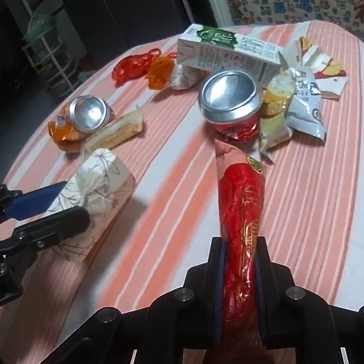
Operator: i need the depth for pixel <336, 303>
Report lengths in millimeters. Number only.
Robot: 115
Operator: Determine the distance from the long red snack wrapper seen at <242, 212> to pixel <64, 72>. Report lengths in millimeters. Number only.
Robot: 2283
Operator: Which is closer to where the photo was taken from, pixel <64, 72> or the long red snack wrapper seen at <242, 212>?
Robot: long red snack wrapper seen at <242, 212>
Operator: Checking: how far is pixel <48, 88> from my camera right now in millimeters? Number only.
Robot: 1983
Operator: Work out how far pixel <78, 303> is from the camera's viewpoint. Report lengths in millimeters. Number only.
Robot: 192
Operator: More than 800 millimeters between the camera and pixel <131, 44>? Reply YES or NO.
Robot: YES
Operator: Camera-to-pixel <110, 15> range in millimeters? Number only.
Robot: 1093
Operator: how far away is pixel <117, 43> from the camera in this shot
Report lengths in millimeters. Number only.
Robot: 1251
